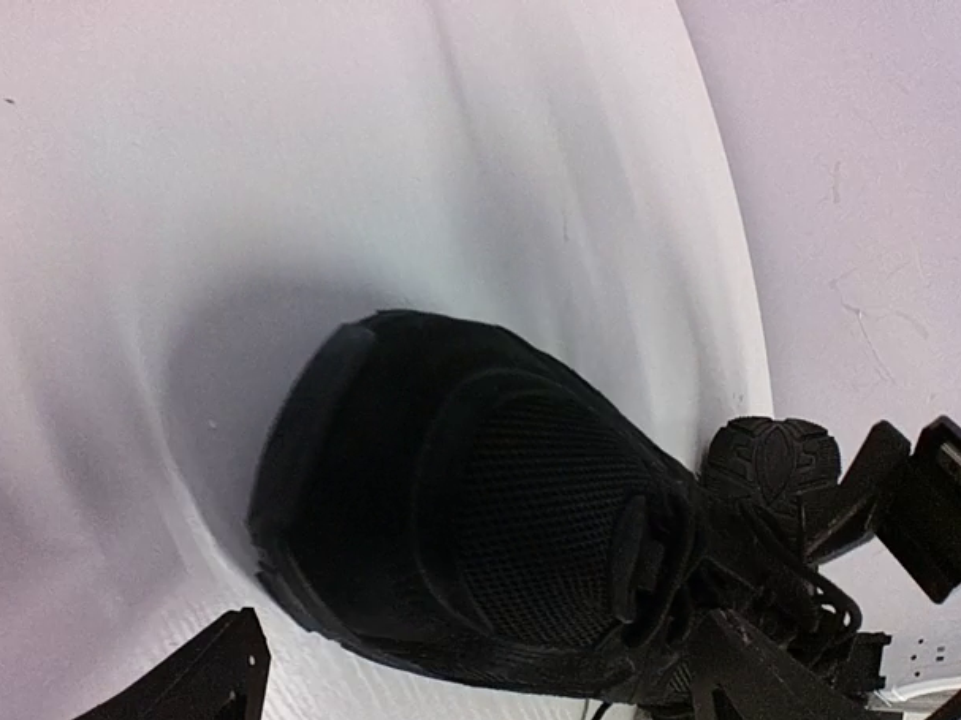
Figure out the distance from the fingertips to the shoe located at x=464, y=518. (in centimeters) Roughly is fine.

about 3 cm

